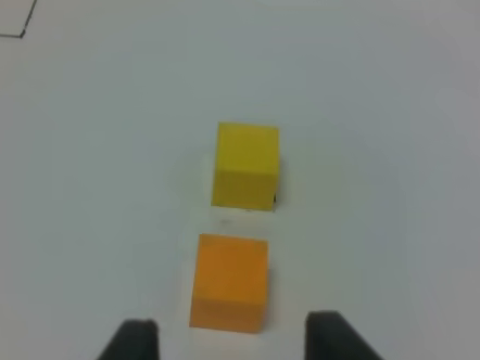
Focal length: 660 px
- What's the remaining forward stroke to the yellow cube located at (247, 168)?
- 0.273 metres
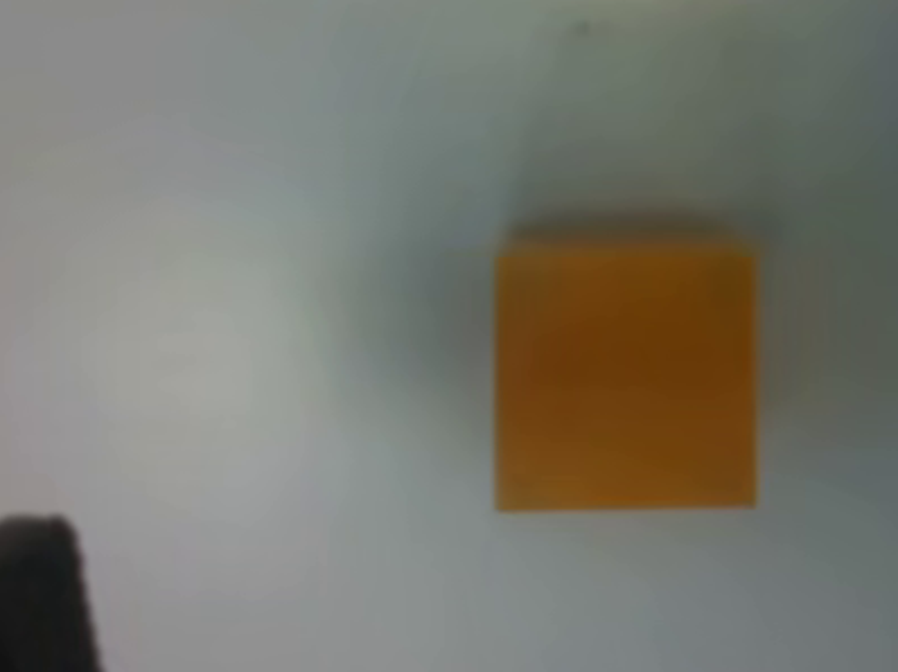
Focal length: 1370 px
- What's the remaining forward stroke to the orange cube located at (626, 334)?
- 0.078 metres
